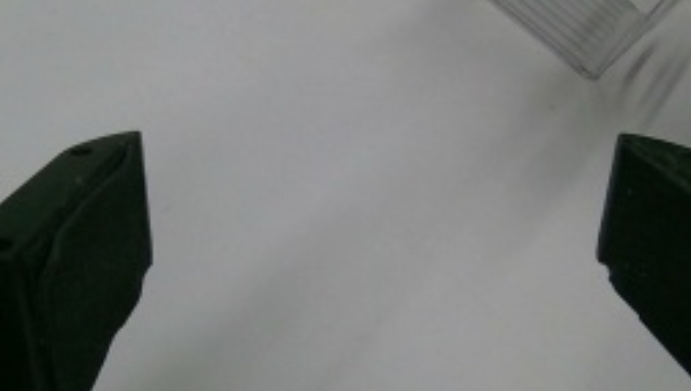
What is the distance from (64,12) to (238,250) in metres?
0.125

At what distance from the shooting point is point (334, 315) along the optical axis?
211mm

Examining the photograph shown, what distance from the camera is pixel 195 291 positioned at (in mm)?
199

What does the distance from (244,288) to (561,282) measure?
0.134 m

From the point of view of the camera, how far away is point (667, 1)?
292 mm

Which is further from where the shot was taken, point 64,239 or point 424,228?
point 424,228

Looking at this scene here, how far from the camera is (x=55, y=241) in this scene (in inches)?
2.82

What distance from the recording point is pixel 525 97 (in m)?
0.304

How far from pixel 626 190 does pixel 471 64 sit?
22.2 cm

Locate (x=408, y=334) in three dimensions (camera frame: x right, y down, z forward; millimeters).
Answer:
(23, 50, 217)

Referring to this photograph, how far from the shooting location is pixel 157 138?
0.223m

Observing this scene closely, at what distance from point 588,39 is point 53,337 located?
0.345 meters

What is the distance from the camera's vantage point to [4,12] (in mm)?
227

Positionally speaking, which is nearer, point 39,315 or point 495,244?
point 39,315

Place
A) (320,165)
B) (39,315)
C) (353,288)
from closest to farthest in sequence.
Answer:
1. (39,315)
2. (353,288)
3. (320,165)

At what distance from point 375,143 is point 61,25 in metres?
0.138

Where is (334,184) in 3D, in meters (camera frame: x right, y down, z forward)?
(-0.004, -0.005, 0.238)

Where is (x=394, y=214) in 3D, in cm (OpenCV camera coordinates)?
(2.0, 0.7, 24.1)

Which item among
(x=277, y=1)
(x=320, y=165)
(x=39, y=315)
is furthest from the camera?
(x=277, y=1)

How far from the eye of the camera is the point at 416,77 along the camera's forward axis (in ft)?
0.934

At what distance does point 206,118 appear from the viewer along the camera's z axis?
9.20 inches

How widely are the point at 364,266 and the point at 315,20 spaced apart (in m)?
0.127
